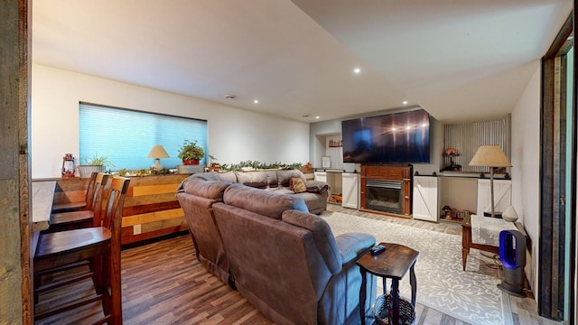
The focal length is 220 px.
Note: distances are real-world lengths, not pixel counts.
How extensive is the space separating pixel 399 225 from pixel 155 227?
433 cm

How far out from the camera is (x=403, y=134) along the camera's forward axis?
4.88m

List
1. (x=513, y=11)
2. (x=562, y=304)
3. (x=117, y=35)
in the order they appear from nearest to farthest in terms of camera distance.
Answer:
1. (x=513, y=11)
2. (x=562, y=304)
3. (x=117, y=35)

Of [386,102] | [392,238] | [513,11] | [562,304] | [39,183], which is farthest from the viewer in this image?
[386,102]

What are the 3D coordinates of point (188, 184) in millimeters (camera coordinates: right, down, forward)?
(-1110, 244, 2455)

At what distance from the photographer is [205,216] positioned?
206 cm

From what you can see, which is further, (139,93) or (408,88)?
(139,93)

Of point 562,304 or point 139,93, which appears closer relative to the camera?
point 562,304

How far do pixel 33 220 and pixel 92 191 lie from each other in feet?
5.54

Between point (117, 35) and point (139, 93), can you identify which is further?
point (139, 93)

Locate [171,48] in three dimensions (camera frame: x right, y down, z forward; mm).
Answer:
(-1297, -1257, 2451)

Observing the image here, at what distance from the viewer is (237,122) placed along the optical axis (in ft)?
17.1

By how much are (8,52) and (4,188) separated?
14.3 inches

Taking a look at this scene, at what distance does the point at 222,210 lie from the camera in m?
1.79

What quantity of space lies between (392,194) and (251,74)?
4.09 metres

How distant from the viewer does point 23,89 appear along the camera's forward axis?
25.0 inches

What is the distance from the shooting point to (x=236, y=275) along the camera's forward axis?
2.09 meters

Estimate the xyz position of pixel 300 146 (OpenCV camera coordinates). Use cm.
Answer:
(35, -49, 690)

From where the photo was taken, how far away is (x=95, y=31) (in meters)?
2.14

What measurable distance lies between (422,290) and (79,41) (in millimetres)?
4367

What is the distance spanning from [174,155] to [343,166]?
444cm

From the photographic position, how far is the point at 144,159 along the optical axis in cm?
390

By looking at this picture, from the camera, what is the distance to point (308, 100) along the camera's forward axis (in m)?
4.52
